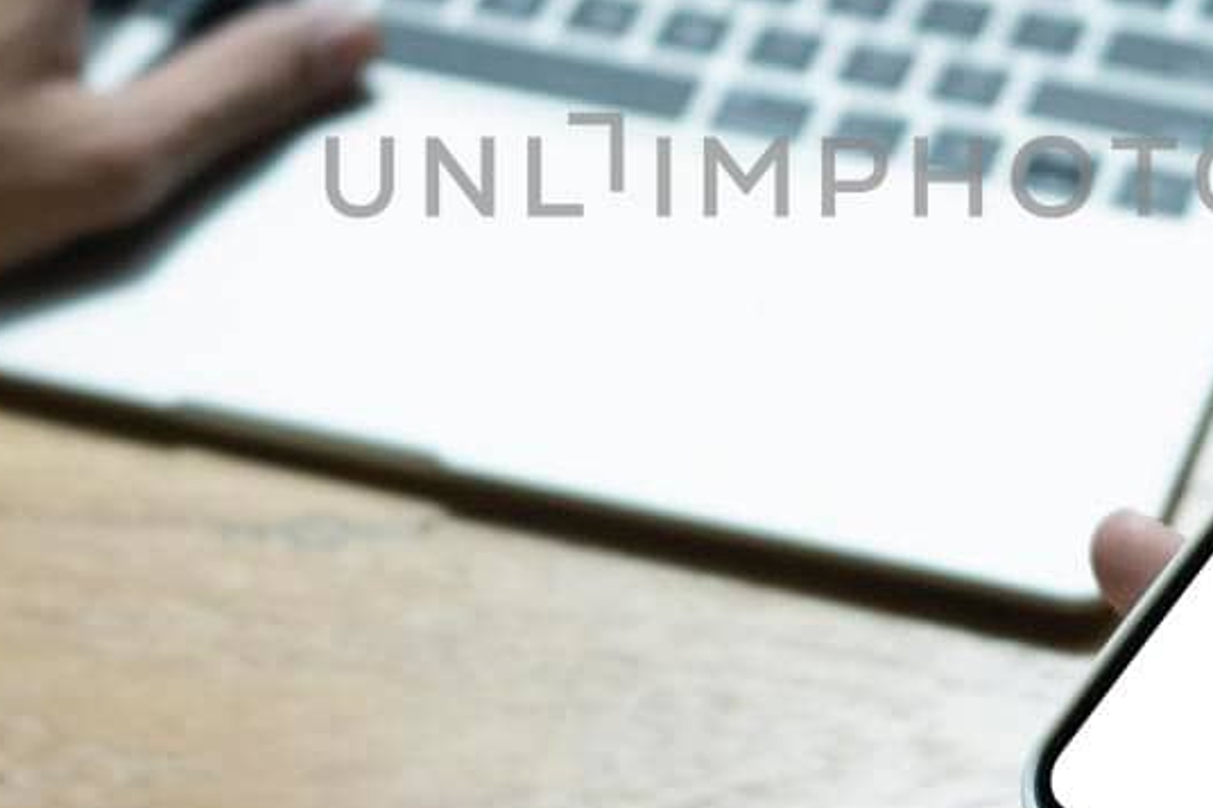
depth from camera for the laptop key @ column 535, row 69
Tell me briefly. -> The depth of the laptop key @ column 535, row 69 is 110.7 centimeters.
